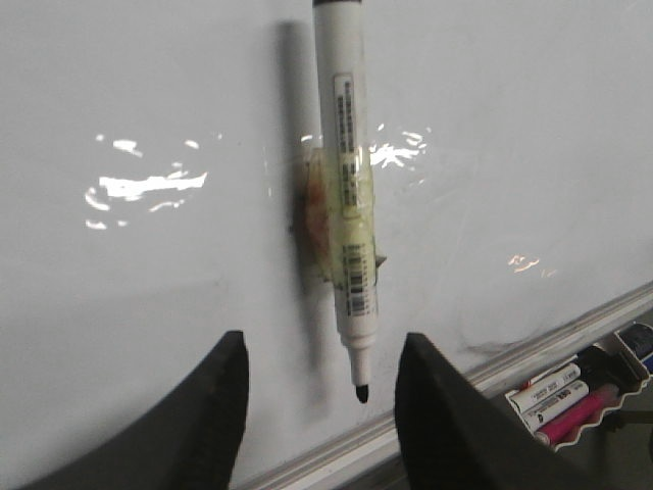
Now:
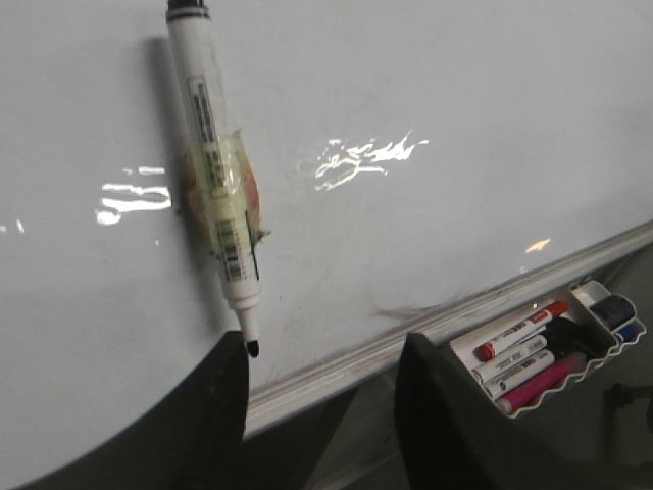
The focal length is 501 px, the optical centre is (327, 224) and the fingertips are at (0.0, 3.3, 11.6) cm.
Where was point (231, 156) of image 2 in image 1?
[368, 170]
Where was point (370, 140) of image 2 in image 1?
[476, 154]
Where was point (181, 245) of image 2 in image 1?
[290, 267]
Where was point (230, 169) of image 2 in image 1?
[366, 186]
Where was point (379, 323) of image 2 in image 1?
[465, 359]
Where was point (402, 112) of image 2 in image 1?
[507, 126]
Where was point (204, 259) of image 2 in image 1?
[310, 284]
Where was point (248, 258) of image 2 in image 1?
[372, 290]
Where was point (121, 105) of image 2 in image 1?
[245, 103]
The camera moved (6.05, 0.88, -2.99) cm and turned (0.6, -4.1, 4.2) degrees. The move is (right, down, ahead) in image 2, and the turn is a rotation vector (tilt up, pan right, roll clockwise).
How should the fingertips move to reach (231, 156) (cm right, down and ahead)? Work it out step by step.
Same point in image 1: (368, 170)
Lens distortion: small
With the camera's turn undone = (368, 170) rotated by (-0.6, 4.1, -4.2) degrees = (400, 171)
Shift in x = 400 - 231 = 169 px
Pixels from centre = 400 - 327 = 73 px
Depth = (focal length * move right - pixels from centre * move ahead) / shift = (501 * 6.05 - 73 * (-2.99)) / 169 = (3031.05 - (-218.27)) / 169 = 3249.32 / 169 = 19.2 cm
Right of the camera = (x - centre x) * depth / focal length = (231 - 327) * 19.2 / 501 = -3.7 cm
Down from the camera = (y - centre y) * depth / focal length = (156 - 224) * 19.2 / 501 = -2.6 cm
Offset = (right, down, depth) - fingertips = (-3.7, -2.6, 19.2) - (0.0, 3.3, 11.6) = (-3.7, -5.9, 7.6) cm
Between the fingers? no
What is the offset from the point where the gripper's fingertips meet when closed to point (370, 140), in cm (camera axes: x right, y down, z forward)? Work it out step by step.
Same point in image 1: (476, 154)
Lens distortion: small
With the camera's turn undone = (476, 154) rotated by (-0.6, 4.1, -4.2) degrees = (510, 145)
Shift in x = 510 - 370 = 140 px
Pixels from centre = 510 - 327 = 183 px
Depth = (focal length * move right - pixels from centre * move ahead) / shift = (501 * 6.05 - 183 * (-2.99)) / 140 = (3031.05 - (-547.17)) / 140 = 3578.22 / 140 = 25.6 cm
Right of the camera = (x - centre x) * depth / focal length = (370 - 327) * 25.6 / 501 = 2.2 cm
Down from the camera = (y - centre y) * depth / focal length = (140 - 224) * 25.6 / 501 = -4.3 cm
Offset = (right, down, depth) - fingertips = (2.2, -4.3, 25.6) - (0.0, 3.3, 11.6) = (2.2, -7.6, 14.0) cm
Between the fingers? no
